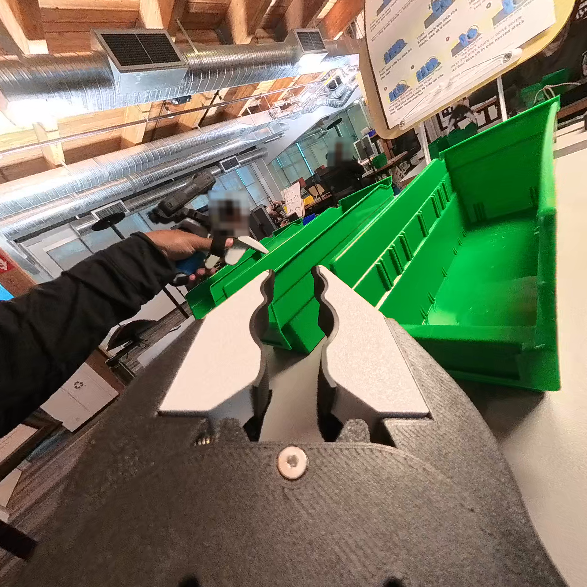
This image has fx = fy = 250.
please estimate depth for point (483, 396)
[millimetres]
Depth: 145 mm.
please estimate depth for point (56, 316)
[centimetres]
It's 32.0 cm away.
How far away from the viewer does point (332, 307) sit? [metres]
The camera is 0.101 m from point (332, 307).
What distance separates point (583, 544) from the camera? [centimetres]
Its depth is about 8.7 cm.
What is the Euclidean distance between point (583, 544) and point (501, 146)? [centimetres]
Approximately 34.2 cm.
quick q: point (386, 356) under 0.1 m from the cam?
Yes.
